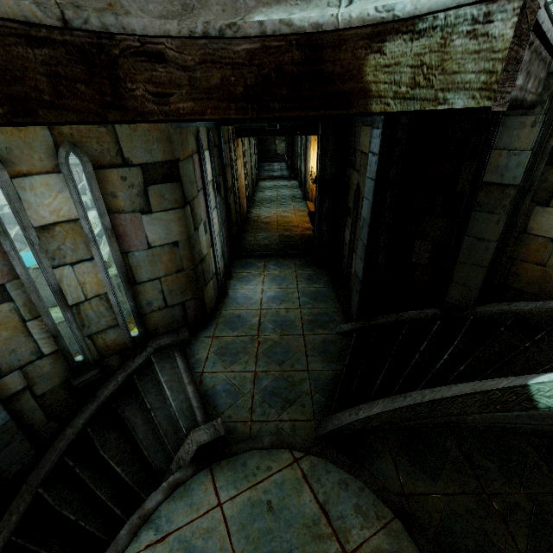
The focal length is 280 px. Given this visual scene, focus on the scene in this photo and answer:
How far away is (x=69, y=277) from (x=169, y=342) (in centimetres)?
200

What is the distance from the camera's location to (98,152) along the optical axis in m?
3.84

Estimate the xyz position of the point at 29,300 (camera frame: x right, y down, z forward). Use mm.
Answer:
(-3506, 338, 3930)

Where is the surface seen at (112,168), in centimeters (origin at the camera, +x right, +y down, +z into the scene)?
(-236, -157, 399)

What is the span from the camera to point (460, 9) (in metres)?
1.29

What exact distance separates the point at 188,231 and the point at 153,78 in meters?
3.45

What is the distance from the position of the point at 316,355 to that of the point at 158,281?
322 centimetres

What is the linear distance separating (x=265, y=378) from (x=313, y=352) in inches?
42.4

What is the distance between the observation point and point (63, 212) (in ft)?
12.7

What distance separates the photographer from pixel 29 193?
3.57 metres

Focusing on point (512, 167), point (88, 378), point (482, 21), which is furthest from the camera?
point (88, 378)

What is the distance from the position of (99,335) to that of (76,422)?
153 cm

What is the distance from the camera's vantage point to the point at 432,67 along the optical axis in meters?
1.43

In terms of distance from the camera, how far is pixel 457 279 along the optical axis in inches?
161

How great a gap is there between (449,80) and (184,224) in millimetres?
4259

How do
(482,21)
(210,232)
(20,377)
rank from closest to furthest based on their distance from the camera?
1. (482,21)
2. (20,377)
3. (210,232)

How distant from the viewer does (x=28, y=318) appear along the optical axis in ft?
13.1

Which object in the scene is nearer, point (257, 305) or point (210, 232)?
point (210, 232)

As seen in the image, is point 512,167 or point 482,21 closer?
point 482,21

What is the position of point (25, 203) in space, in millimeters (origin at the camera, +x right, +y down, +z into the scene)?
(-3248, -945, 3578)

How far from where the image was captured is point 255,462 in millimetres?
3572

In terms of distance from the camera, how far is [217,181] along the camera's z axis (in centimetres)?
679

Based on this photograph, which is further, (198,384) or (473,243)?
(198,384)
